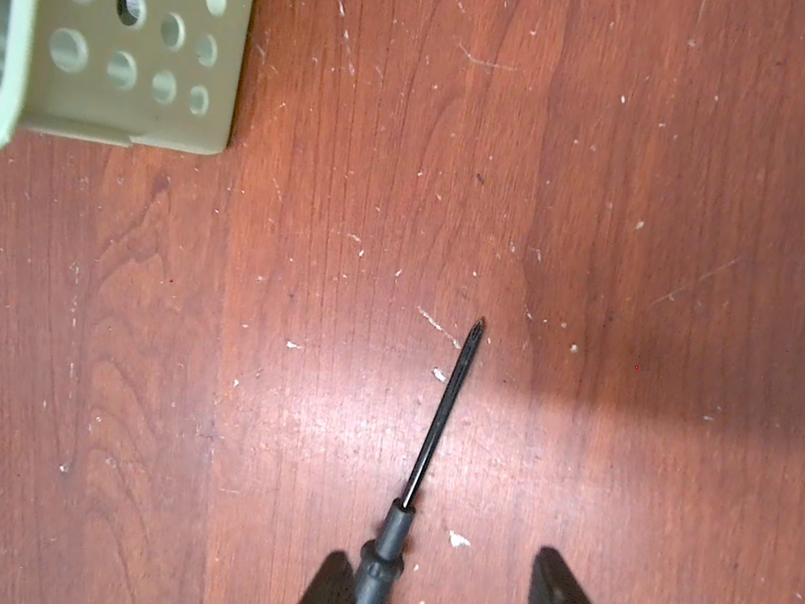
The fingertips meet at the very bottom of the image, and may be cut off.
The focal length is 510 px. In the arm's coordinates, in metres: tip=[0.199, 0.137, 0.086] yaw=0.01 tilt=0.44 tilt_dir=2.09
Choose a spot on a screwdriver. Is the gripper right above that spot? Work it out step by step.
Screwdriver: pixel (378, 572)
Where the gripper would land: (492, 425)
Offset right in the image ≈ -0.038 m
Offset up in the image ≈ -0.050 m
Image right, in the arm's axes = (cos(yaw), sin(yaw)) = (cos(0.01), sin(0.01)) = (1.000, 0.010)
Image up, in the arm's axes = (-sin(yaw), cos(yaw)) = (-0.010, 1.000)
Move = offset right * image right + offset up * image up = -0.038 * (1.000, 0.010) + (-0.050) * (-0.010, 1.000) = (-0.037, -0.050) m
Goal = tip + move = (0.199, 0.137) + (-0.037, -0.050) = (0.162, 0.087) m
Distance to move = sqrt((-0.037)^2 + (-0.050)^2) = 0.062 m
Lined up (within 0.02 m)? 0.062 >= 0.02, so no
